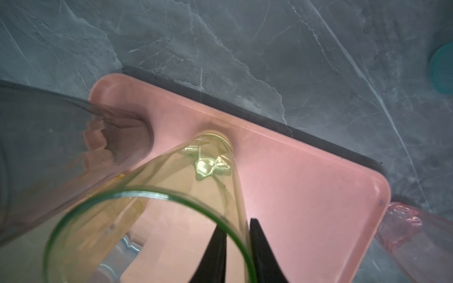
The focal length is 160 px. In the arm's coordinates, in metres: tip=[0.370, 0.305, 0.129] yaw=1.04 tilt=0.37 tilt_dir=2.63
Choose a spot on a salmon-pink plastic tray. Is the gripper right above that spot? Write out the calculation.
Salmon-pink plastic tray: pixel (316, 199)
Going straight down, the gripper lands at: (234, 172)
Gap right in the picture: about 0.108 m
Gap up in the picture: about -0.034 m
Picture right, in the arm's axes = (cos(yaw), sin(yaw)) = (cos(1.04), sin(1.04)) = (0.506, 0.862)
Picture up, in the arm's axes = (-sin(yaw), cos(yaw)) = (-0.862, 0.506)
Move = gap right * picture right + gap up * picture up = 0.108 * (0.506, 0.862) + (-0.034) * (-0.862, 0.506) = (0.084, 0.076) m
New position = tip + move = (0.370, 0.305) + (0.084, 0.076) = (0.454, 0.381) m
Distance to move = sqrt(0.084^2 + 0.076^2) = 0.113 m
Lined up (within 0.02 m)? 0.113 >= 0.02, so no
